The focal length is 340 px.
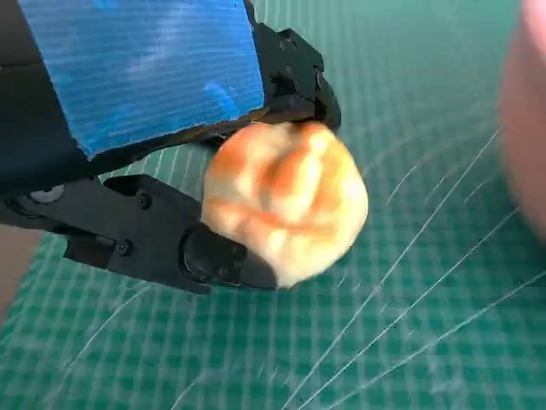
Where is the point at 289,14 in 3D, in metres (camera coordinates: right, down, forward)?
(0.016, -0.169, 0.293)

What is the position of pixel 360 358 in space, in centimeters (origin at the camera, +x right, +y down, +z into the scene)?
(3.8, 6.5, 14.3)

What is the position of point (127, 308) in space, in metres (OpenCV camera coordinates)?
(-0.071, 0.050, 0.164)

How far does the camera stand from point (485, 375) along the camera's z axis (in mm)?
136

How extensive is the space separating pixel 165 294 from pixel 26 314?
0.237 ft

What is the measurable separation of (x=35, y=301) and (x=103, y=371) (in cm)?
5.7

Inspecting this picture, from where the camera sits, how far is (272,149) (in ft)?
0.45

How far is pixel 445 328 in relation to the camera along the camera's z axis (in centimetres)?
14.7

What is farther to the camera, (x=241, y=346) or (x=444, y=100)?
(x=444, y=100)

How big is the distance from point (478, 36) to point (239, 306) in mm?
264

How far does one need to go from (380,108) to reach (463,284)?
12.3cm

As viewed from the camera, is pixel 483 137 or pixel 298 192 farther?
pixel 483 137

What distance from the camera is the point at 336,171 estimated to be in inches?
5.38

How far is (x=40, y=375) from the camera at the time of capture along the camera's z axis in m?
0.15

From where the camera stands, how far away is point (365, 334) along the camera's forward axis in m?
0.15

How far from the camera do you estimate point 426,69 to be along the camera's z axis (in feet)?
0.78

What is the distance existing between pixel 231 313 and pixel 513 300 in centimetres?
12.9

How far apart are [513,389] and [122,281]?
0.18 m

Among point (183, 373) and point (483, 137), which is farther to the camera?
point (483, 137)

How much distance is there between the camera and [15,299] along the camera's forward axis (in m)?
0.17

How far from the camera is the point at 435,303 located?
0.15 m
